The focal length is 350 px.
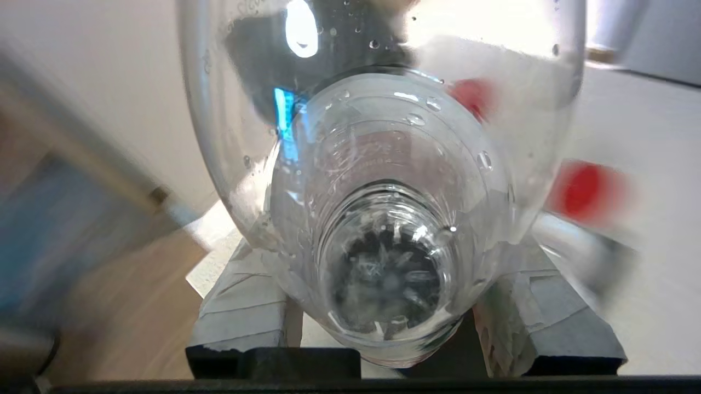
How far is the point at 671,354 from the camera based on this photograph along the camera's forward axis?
1.037 ft

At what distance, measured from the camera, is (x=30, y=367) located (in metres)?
1.326

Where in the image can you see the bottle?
(384, 180)

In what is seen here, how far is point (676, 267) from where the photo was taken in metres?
0.353
